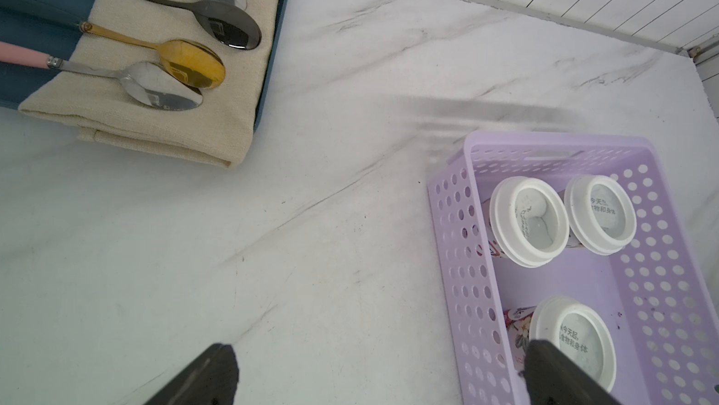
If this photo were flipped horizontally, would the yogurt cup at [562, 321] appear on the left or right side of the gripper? Left.
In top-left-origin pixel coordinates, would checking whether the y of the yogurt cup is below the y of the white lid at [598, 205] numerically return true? No.
